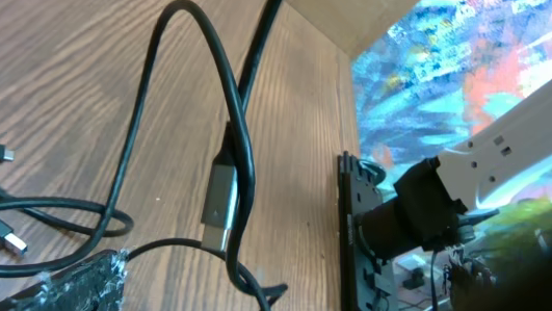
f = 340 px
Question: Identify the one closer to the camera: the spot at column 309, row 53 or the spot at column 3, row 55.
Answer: spot at column 3, row 55

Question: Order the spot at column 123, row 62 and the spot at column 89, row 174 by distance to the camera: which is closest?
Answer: spot at column 89, row 174

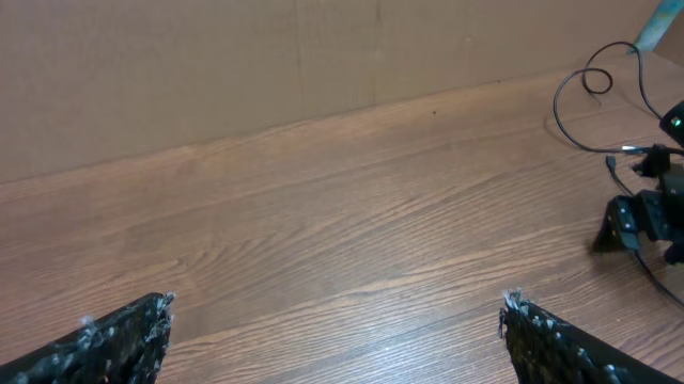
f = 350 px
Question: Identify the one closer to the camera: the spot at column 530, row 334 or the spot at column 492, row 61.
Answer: spot at column 530, row 334

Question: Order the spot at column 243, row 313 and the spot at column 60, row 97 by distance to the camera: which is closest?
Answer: spot at column 243, row 313

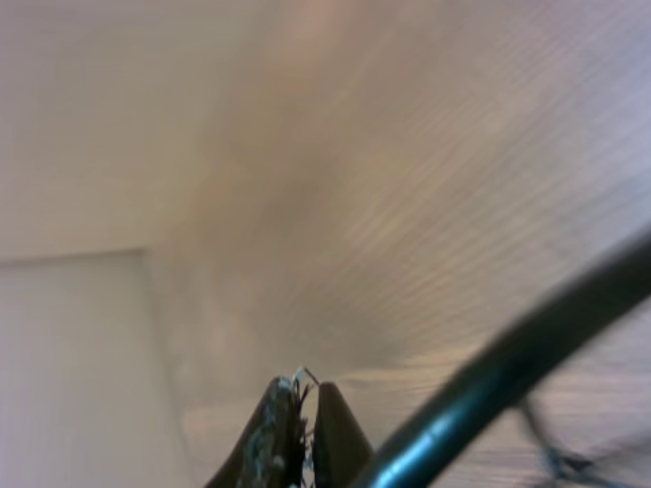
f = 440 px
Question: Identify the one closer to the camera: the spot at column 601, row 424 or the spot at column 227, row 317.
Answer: spot at column 601, row 424

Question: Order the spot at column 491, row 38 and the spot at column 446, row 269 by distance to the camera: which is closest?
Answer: spot at column 491, row 38

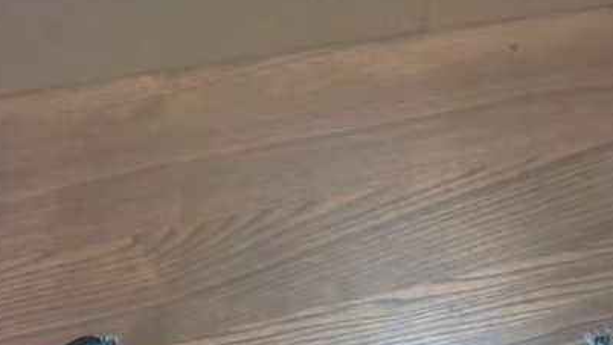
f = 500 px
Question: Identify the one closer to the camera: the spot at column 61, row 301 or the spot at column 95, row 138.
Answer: spot at column 61, row 301

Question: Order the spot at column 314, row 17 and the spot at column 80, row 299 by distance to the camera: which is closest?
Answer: spot at column 80, row 299

